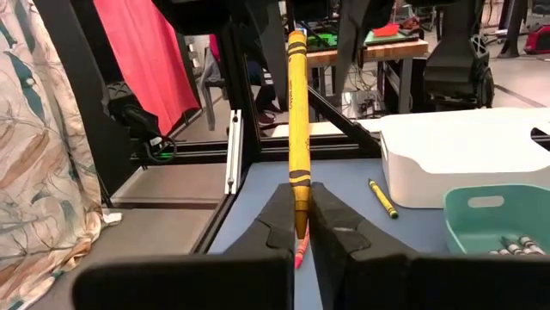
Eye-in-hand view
(1) camera frame is x right, y down, z forward. where is the yellow crayon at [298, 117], in mm?
Solution: (10, -15, 116)
